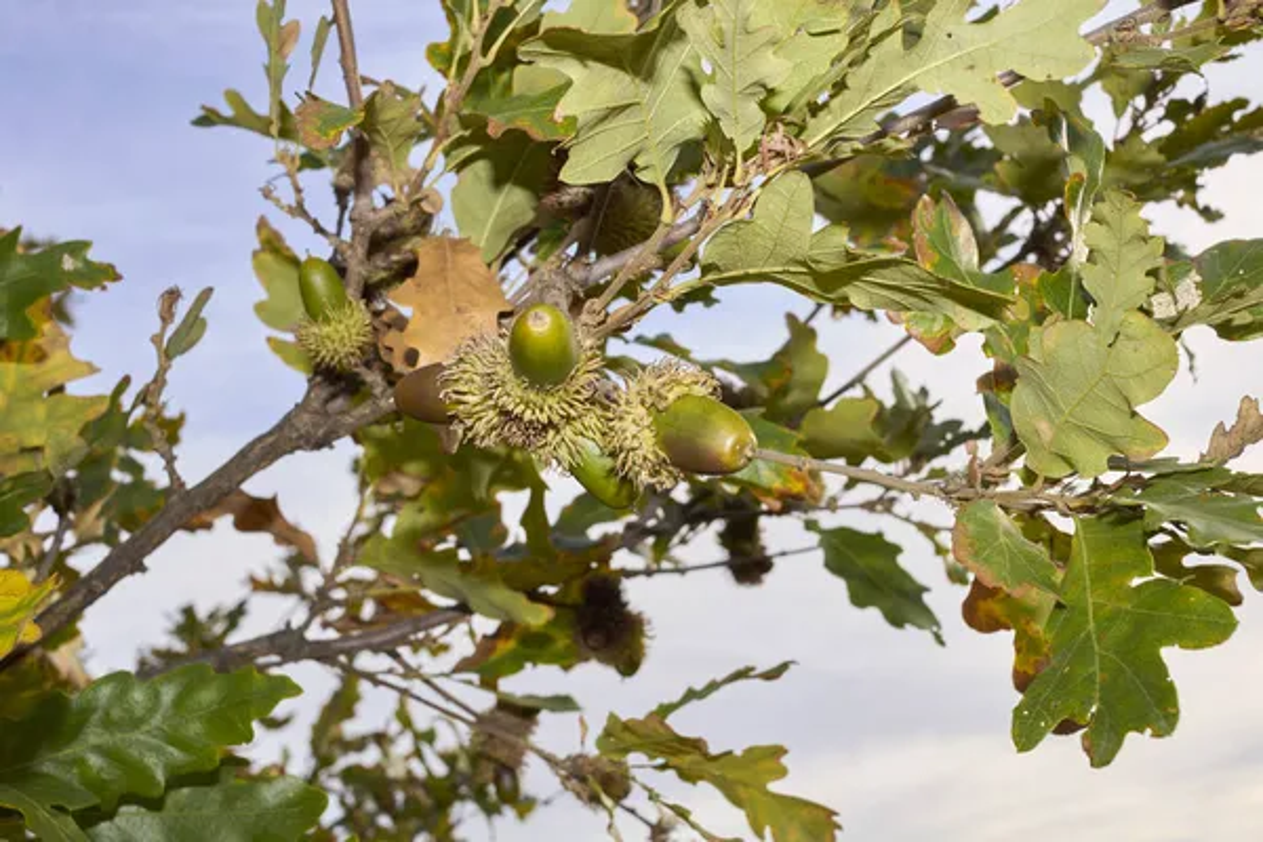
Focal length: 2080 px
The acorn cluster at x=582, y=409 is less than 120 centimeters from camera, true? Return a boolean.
True
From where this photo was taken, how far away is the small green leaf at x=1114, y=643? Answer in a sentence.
I'd say 50.7 centimeters.
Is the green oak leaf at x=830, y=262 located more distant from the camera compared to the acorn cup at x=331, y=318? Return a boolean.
False
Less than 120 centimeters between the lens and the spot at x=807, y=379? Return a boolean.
True
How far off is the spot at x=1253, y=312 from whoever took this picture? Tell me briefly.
Roughly 51.7 centimeters.
